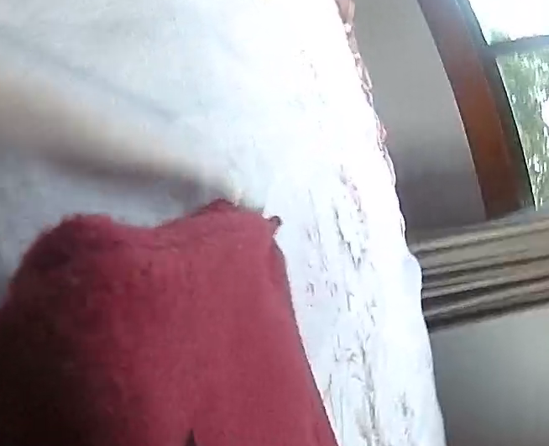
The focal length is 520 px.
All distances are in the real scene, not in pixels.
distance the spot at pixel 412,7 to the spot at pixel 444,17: 0.12 m
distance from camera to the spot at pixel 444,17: 1.69 m
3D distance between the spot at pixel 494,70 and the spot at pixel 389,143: 0.49 m
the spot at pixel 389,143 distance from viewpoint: 1.81 m
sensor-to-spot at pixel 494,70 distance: 1.67 m
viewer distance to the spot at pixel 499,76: 1.67 m
